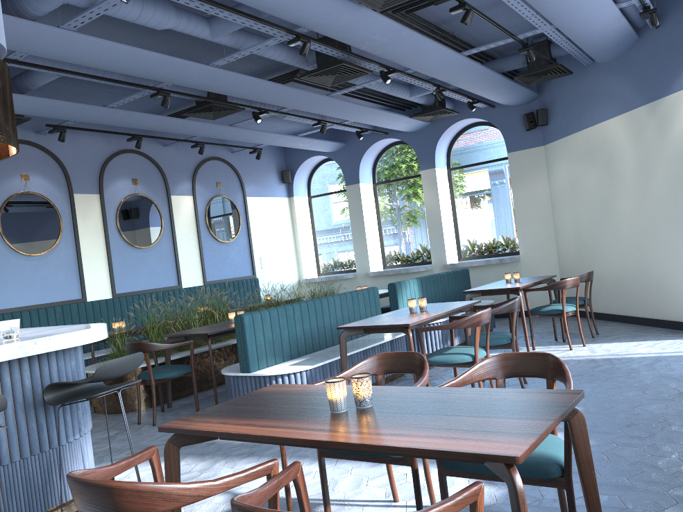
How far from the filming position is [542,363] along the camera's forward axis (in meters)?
2.73

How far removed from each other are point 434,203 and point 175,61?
581 cm

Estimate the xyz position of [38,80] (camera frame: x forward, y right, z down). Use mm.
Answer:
(6609, -3237, -1873)

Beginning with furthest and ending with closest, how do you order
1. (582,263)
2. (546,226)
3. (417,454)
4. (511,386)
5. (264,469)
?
(546,226) > (582,263) > (511,386) > (264,469) > (417,454)

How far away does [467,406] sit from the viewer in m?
2.13

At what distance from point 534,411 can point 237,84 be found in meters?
5.84

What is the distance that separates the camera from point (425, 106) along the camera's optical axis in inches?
391

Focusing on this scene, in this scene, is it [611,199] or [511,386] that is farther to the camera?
[611,199]

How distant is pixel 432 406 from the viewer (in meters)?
2.18

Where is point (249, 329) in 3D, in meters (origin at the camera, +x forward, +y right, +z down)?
(5.21, -0.78, 0.63)

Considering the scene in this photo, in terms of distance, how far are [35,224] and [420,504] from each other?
23.6 ft

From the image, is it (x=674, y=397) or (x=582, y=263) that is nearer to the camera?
(x=674, y=397)

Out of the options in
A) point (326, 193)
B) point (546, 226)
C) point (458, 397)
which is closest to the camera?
point (458, 397)

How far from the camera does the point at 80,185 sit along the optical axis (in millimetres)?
8798

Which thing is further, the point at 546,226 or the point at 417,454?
the point at 546,226

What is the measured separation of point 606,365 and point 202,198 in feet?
23.6

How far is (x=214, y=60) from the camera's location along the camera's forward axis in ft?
24.6

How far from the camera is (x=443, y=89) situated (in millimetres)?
8354

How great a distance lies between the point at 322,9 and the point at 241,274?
677 cm

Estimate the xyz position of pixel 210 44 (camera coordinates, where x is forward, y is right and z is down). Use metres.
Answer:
(6.99, -1.48, -2.39)

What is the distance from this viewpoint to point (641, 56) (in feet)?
23.8

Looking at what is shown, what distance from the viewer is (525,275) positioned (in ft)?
32.7

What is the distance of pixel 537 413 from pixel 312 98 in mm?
6660
